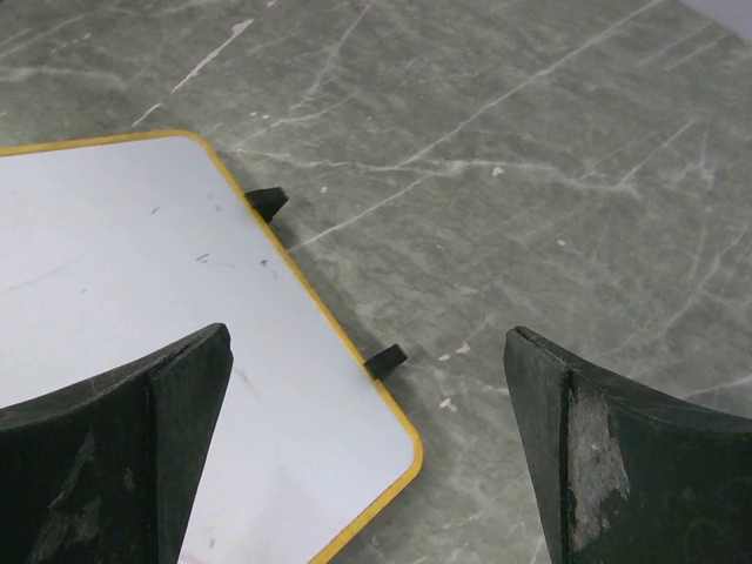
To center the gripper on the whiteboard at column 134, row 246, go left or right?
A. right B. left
B. left
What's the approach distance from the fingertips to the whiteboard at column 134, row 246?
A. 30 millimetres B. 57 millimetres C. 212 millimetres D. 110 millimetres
D. 110 millimetres
